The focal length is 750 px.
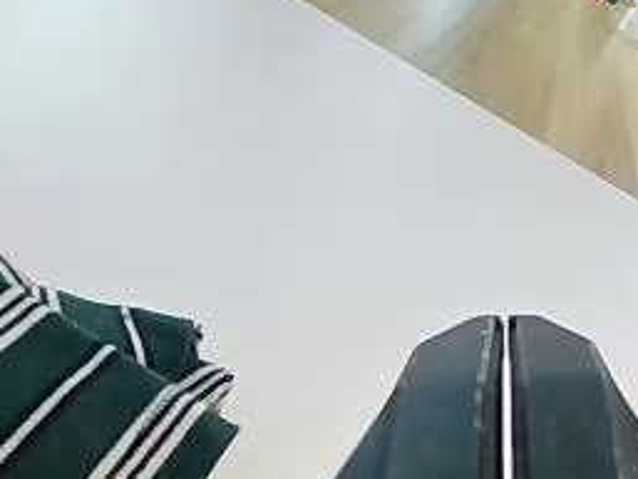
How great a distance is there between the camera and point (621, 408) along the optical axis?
6.9 cm

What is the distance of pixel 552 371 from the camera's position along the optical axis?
0.074m

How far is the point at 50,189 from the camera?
0.876 ft

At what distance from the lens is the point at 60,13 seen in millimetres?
370

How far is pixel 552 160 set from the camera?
1.699 ft

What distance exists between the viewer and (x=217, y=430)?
0.180 meters

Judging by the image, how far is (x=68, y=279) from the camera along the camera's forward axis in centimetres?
23.6

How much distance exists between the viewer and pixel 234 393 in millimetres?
223

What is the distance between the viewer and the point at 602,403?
0.225 feet
